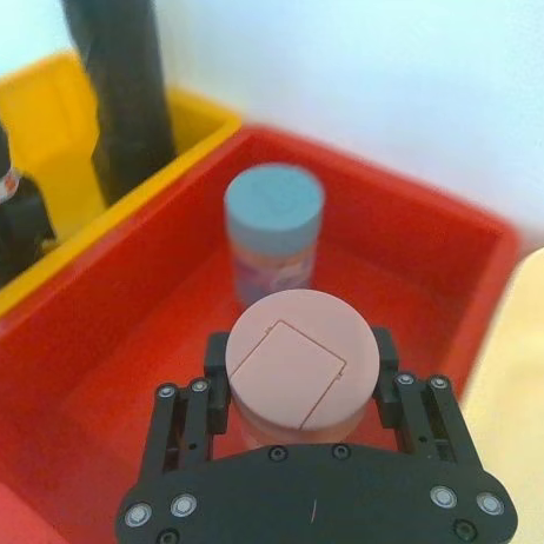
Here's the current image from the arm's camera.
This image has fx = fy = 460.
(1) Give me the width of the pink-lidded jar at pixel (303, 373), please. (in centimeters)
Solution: 5.1
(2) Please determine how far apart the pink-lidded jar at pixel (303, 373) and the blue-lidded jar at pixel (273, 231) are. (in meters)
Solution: 0.085
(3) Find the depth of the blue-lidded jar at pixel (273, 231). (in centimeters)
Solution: 21.9
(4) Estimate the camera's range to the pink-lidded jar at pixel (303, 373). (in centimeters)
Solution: 15.1
